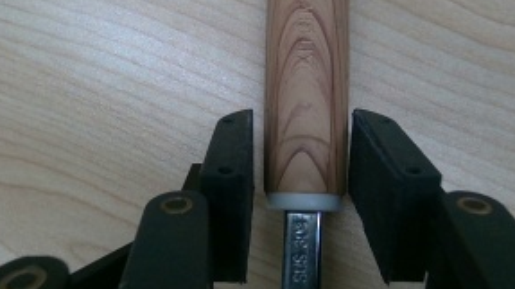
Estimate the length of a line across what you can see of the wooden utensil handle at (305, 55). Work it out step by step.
Actual span: about 1.9 cm
Opposite edges: (267, 55), (347, 56)
Span in pixels = sqrt((347 - 267)^2 + (56 - 55)^2) = 80 px
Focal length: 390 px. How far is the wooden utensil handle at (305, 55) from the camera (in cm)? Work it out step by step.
Distance from the camera = focal length * actual span / span in pixels = 390 * 1.9 / 80 = 9.3 cm
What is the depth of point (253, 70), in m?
0.121
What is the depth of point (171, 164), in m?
0.117
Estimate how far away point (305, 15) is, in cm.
9.0
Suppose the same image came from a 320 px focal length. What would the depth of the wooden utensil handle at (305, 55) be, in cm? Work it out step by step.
Distance from the camera = focal length * actual span / span in pixels = 320 * 1.9 / 80 = 7.6 cm
